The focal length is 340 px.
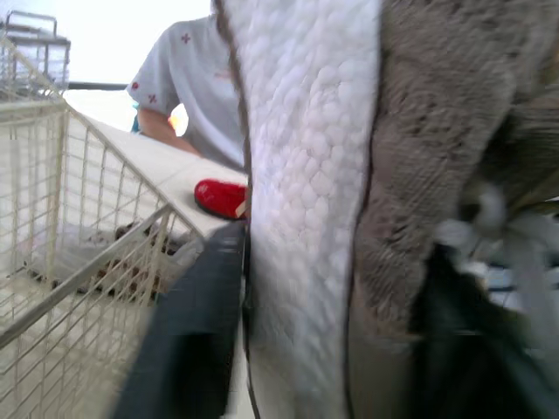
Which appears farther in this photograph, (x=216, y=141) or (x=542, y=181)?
(x=216, y=141)

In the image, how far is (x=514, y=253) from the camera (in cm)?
6.6

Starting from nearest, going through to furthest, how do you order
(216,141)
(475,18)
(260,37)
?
1. (475,18)
2. (260,37)
3. (216,141)

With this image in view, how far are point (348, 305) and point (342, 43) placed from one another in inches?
1.91

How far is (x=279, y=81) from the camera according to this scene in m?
0.073

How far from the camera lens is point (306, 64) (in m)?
0.068

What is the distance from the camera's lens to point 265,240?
0.079 meters

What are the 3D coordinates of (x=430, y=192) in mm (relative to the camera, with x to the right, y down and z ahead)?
(25, -2, 57)

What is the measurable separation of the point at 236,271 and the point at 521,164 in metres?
0.056

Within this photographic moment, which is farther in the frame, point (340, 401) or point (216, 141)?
point (216, 141)

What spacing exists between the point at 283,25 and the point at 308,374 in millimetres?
73

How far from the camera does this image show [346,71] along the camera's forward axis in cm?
6.2

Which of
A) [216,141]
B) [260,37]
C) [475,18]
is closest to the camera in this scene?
[475,18]

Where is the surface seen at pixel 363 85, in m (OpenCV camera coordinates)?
(0.014, -0.021, 0.060)

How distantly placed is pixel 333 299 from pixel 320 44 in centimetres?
4.9

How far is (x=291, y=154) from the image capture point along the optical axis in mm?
72

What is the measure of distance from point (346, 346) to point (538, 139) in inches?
1.99

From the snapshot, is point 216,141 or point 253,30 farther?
point 216,141

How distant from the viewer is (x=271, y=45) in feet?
0.243

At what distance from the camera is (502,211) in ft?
0.220

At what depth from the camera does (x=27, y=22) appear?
0.894m

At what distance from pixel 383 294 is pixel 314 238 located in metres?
0.017

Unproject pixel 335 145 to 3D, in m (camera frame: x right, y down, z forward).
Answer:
(0.010, -0.011, 0.064)
